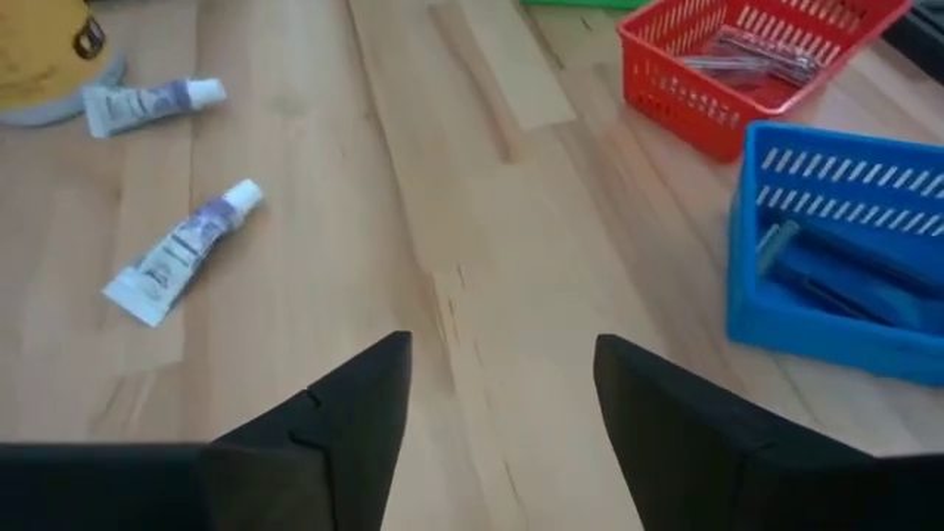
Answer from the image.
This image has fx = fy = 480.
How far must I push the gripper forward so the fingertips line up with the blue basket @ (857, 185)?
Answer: Approx. 15.8 cm
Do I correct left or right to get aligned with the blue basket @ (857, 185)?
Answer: Right
